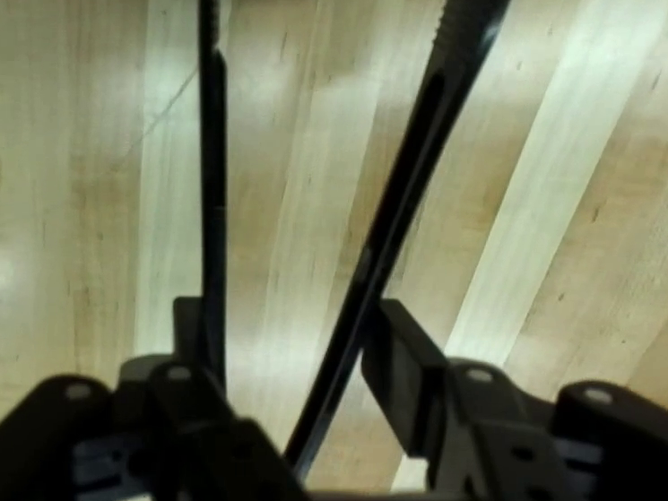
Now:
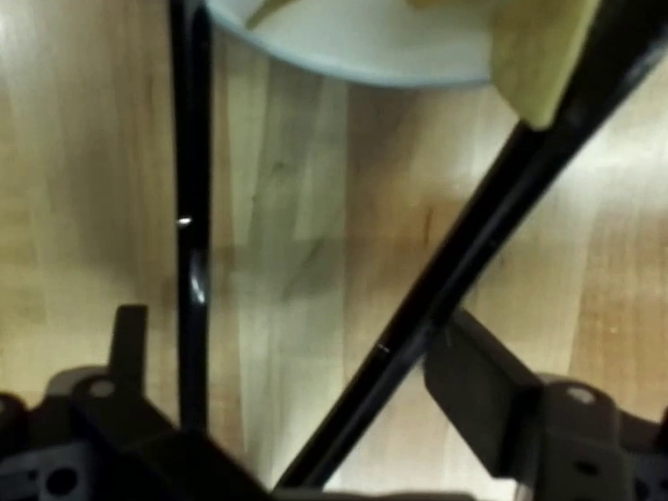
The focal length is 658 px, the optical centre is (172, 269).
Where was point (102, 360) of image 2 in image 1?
[38, 136]
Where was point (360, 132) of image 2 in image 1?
out of view
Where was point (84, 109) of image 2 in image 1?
out of view
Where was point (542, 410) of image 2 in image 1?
on the gripper
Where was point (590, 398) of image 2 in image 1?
on the gripper
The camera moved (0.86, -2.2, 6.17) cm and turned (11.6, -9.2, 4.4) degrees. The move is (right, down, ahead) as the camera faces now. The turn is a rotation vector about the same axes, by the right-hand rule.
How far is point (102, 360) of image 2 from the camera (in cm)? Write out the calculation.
Match in image 1: (38, 136)
Lens distortion: small
With the camera's turn undone = (38, 136) rotated by (-11.6, 9.2, -4.4) degrees = (143, 279)
Disparity in y = 279 - 360 = -81 px
Pixels from centre = 279 - 269 = 10 px
Depth = (focal length * move down - pixels from centre * move ahead) / disparity = (658 * (-2.2) - 10 * 6.17) / (-81) = (-1447.6 - 61.7) / (-81) = -1509.3 / (-81) = 18.6 cm
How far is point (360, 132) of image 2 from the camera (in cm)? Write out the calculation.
Match in image 1: out of view, so can't triangulate
Depth ≈ 14.5 cm
